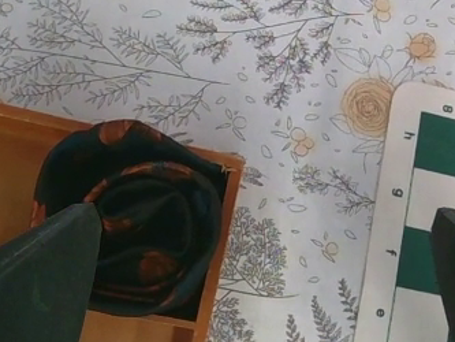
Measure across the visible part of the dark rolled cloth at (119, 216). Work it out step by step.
Physical size ≈ 8.6 cm
Edge pixels: (36, 188), (213, 248)
Size in pixels = √((213 - 36)² + (248 - 188)²) = 187 px
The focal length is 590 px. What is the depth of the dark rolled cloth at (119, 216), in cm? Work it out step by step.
Depth = focal length · physical size / size in pixels = 590 · 8.6 / 187 = 27.1 cm
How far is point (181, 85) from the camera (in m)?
0.362
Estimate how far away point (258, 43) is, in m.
0.374
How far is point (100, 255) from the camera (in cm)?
28.8
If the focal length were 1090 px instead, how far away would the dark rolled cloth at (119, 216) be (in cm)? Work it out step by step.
Depth = focal length · physical size / size in pixels = 1090 · 8.6 / 187 = 50.1 cm
